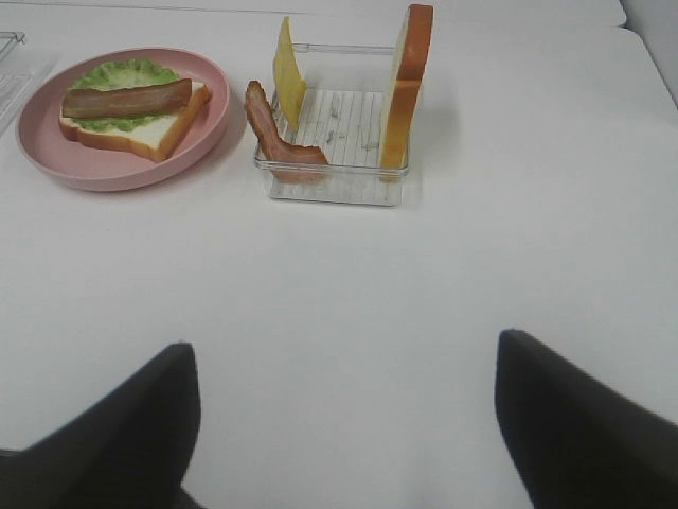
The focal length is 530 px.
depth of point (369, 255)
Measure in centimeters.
44.1
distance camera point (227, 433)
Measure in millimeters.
349
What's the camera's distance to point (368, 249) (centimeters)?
44.4
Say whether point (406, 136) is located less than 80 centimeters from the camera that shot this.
yes
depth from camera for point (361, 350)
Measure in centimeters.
38.4
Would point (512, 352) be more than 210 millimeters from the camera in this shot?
no
